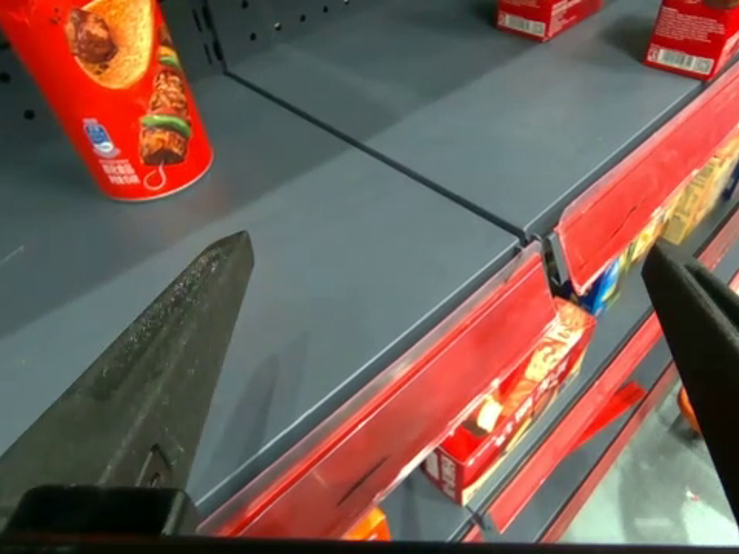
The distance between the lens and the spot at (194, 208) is 0.265 m.
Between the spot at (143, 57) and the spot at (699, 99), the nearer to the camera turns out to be the spot at (143, 57).
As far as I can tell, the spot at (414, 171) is 0.265 m from the camera.
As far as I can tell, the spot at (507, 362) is 0.228 m from the camera.
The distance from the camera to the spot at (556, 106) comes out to 0.304 m.
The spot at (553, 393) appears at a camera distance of 0.581 m.
